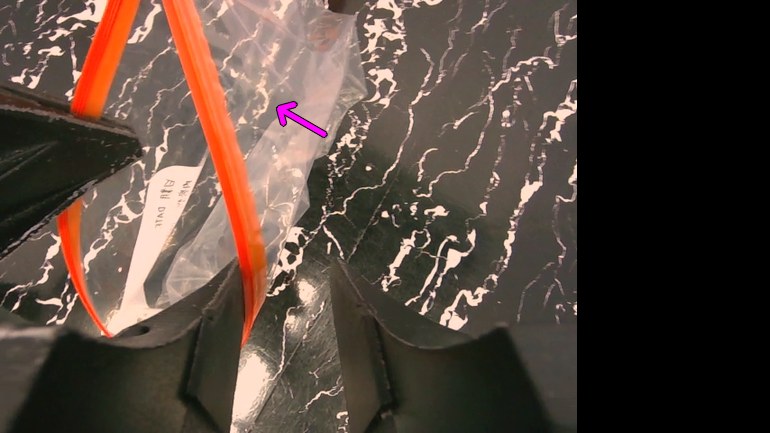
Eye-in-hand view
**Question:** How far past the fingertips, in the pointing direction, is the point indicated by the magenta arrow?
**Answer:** Roughly 23.4 cm ahead of the tips.

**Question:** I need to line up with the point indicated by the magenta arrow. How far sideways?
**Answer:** Roughly 1.0 cm to the left.

